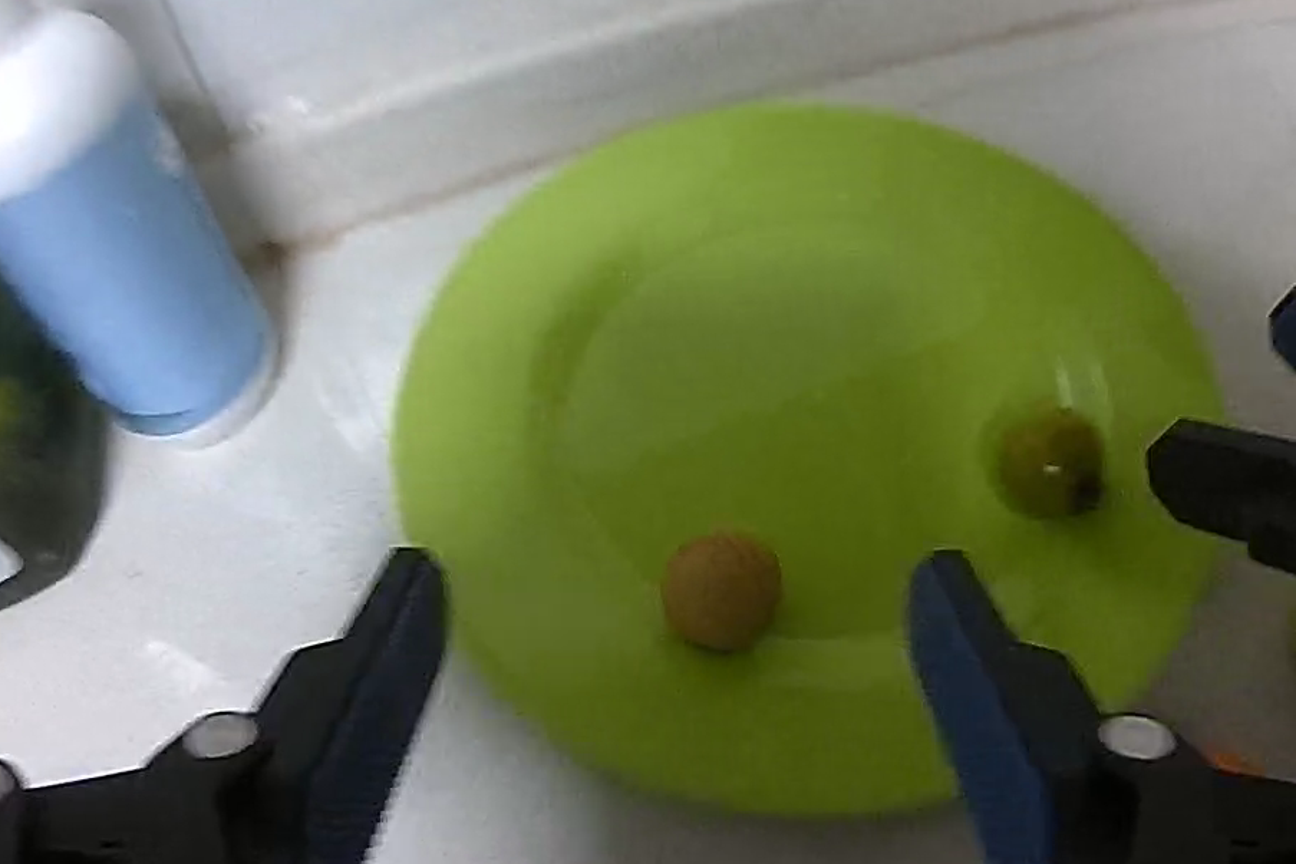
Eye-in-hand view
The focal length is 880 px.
Nudging the blue pump bottle at pixel [101, 227] so it sits further from the image's vertical centre line means moving it which way, right or left?
[a] left [b] right
a

Nudge the blue pump bottle at pixel [101, 227] a little leftward in the picture: are the small brown fruit at pixel [721, 589] and the blue pump bottle at pixel [101, 227] then closer together or further apart?
[a] closer together [b] further apart
b

